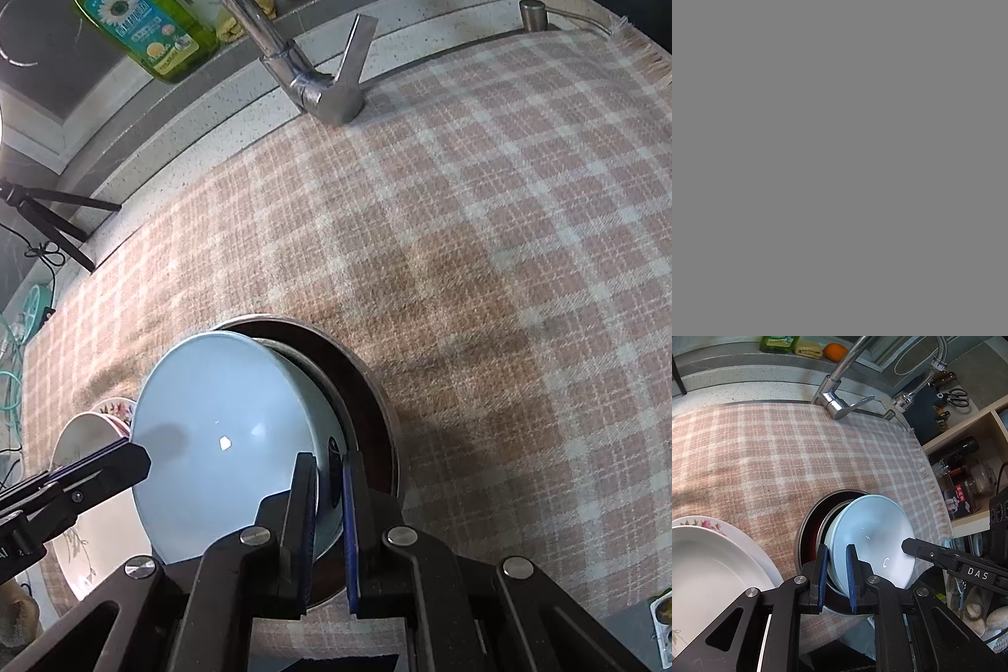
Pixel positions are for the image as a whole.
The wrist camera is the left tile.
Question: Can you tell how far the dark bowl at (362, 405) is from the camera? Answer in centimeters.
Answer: 14.6 cm, roughly.

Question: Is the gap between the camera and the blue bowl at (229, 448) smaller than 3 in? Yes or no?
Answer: no

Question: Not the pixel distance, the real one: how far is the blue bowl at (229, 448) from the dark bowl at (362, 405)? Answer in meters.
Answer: I'd say 0.064 m.

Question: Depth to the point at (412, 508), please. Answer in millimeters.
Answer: Maybe 190 mm.

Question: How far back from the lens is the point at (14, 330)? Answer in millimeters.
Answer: The point at (14, 330) sits about 492 mm away.

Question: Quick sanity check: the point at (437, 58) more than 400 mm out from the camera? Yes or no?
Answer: no

